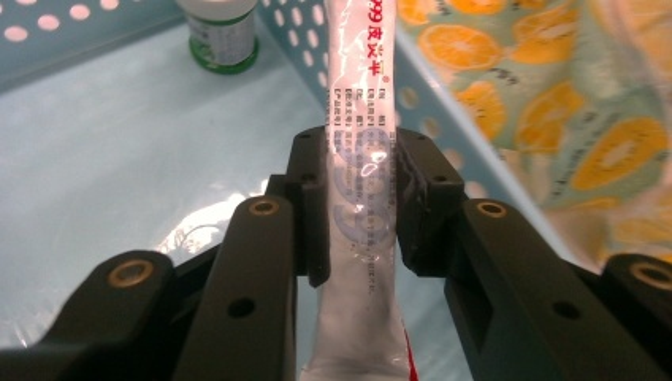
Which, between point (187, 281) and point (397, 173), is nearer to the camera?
point (187, 281)

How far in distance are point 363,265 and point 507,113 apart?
0.446 feet

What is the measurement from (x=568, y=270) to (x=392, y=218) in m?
0.049

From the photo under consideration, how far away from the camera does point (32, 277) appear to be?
156 millimetres

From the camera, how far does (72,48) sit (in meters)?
0.183

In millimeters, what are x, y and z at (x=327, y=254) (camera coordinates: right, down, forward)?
(-2, 17, 91)

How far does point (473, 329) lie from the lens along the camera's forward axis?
0.073 metres

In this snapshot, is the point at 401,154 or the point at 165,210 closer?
the point at 401,154

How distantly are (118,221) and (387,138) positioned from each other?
0.464ft

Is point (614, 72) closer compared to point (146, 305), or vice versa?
point (146, 305)

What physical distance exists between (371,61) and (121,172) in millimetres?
141

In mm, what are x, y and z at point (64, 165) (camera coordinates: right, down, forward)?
(-135, -12, 170)

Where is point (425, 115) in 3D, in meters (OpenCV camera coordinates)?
(0.035, -0.029, 0.133)

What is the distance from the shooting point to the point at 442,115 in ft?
0.413

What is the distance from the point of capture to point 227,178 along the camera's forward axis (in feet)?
0.595

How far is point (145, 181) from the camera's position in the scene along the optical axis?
0.174m

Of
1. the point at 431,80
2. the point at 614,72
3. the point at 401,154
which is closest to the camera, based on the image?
the point at 401,154

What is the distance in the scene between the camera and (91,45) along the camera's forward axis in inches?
7.36

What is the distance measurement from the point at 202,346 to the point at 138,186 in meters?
0.151

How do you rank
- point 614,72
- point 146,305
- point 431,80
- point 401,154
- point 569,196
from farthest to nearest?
point 569,196 → point 614,72 → point 431,80 → point 401,154 → point 146,305

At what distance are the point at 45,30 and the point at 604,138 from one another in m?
0.276

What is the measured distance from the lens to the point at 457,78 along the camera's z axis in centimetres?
20.8

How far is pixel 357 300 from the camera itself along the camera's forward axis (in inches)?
3.98
